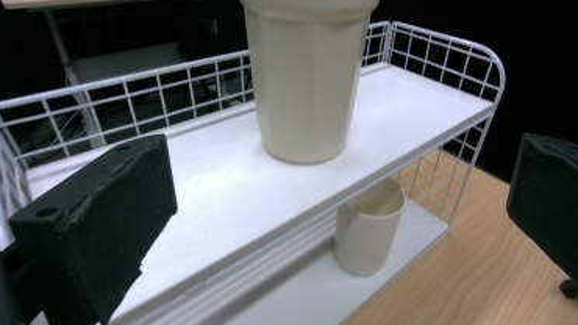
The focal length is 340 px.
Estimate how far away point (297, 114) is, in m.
0.23
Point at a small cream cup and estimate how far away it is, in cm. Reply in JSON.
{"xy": [366, 236], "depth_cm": 34.3}
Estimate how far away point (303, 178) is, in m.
0.24
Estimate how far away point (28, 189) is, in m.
0.22
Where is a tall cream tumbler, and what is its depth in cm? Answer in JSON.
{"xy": [311, 66], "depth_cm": 20.3}
